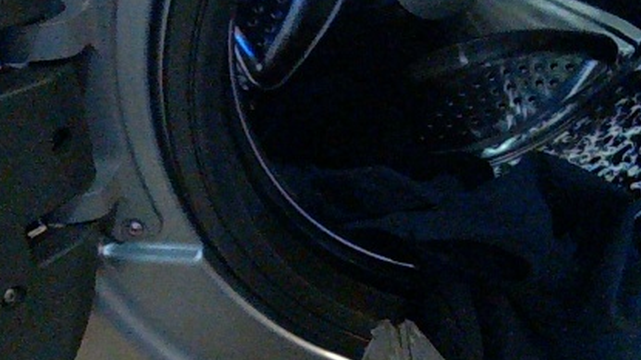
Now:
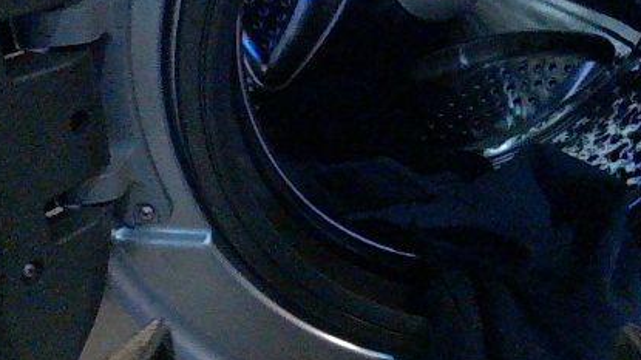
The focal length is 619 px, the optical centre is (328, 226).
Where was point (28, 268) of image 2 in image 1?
[9, 292]
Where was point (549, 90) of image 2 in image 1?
[550, 89]
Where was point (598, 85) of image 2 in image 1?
[600, 85]
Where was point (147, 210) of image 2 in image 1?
[136, 226]
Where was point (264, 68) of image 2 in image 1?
[259, 67]
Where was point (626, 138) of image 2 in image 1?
[629, 140]
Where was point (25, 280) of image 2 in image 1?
[6, 305]
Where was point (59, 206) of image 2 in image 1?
[42, 225]
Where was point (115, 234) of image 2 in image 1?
[102, 250]
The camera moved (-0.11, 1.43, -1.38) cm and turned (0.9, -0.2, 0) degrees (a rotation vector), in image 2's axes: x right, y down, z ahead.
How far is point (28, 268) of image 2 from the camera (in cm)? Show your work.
Same point in image 1: (9, 292)
Lens distortion: small
With the camera's turn undone = (9, 292) rotated by (-0.9, 0.2, 0) degrees = (11, 302)
Parallax in y = 302 - 268 = 34 px
Pixels from centre = 302 - 226 = 76 px
Depth = (focal length * move down - pixels from centre * move ahead) / parallax = (619 * 1.43 - 76 * (-1.38)) / 34 = (885.17 - (-104.88)) / 34 = 990.05 / 34 = 29.1 cm
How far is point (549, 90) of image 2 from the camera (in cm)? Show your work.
Same point in image 1: (550, 89)
Lens distortion: small
With the camera's turn undone = (550, 89) rotated by (-0.9, 0.2, 0) degrees = (552, 99)
Parallax in y = 99 - 90 = 9 px, too small to triangulate
Depth ≈ 77.4 cm
